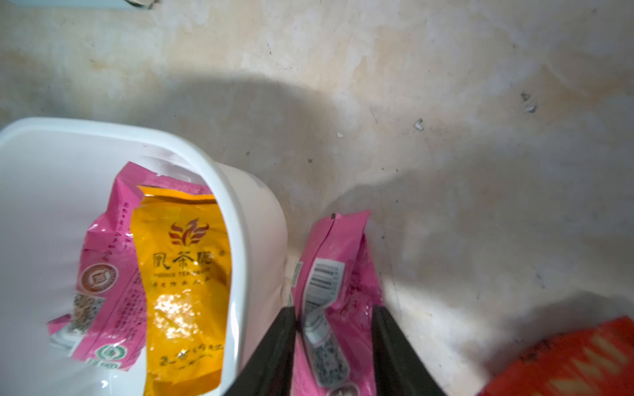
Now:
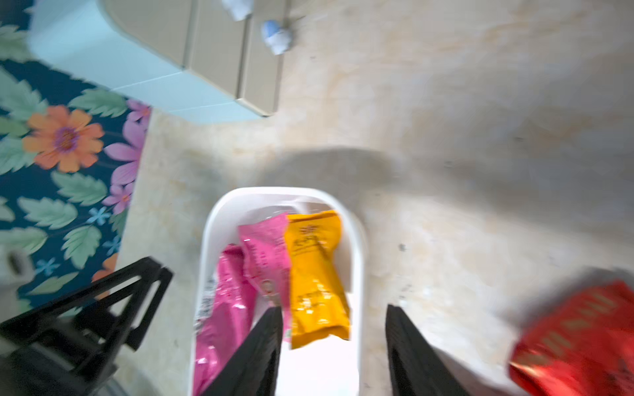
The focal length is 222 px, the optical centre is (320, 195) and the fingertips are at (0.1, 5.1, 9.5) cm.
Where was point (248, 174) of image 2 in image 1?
[112, 108]
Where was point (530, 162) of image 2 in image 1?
[536, 134]
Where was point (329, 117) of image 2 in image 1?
[246, 24]
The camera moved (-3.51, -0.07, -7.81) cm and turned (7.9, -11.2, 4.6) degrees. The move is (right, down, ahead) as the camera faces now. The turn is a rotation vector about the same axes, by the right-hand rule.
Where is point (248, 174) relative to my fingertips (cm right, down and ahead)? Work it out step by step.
Match in image 1: (112, 108)
Lens distortion: small
Corrected for the turn = (112, 108) rotated by (-7.9, 11.2, -4.6) degrees = (183, 163)
Shift in x = 183 - 248 = -65 px
Pixels from centre = 183 - 320 = -137 px
Depth = (focal length * move right - pixels from centre * move ahead) / shift = (222 * (-3.51) - (-137) * (-7.81)) / (-65) = (-779.22 - 1069.97) / (-65) = -1849.19 / (-65) = 28.4 cm
Right of the camera ~ -9.2 cm
Down from the camera ~ -2.5 cm
Offset = (right, down, depth) - fingertips = (-9.2, -2.5, 28.4) - (0.1, 5.1, 9.5) = (-9.3, -7.6, 18.9) cm
Between the fingers? no
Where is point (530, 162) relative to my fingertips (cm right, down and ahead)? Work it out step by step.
Match in image 1: (536, 134)
Lens distortion: small
Corrected for the turn = (536, 134) rotated by (-7.9, 11.2, -4.6) degrees = (623, 133)
Shift in x = 623 - 530 = 93 px
Pixels from centre = 623 - 320 = 303 px
Depth = (focal length * move right - pixels from centre * move ahead) / shift = (222 * (-3.51) - 303 * (-7.81)) / 93 = (-779.22 - (-2366.43)) / 93 = 1587.21 / 93 = 17.1 cm
Right of the camera = (x - centre x) * depth / focal length = (530 - 320) * 17.1 / 222 = 16.2 cm
Down from the camera = (y - centre y) * depth / focal length = (162 - 195) * 17.1 / 222 = -2.5 cm
Offset = (right, down, depth) - fingertips = (16.2, -2.5, 17.1) - (0.1, 5.1, 9.5) = (16.1, -7.6, 7.6) cm
Between the fingers? no
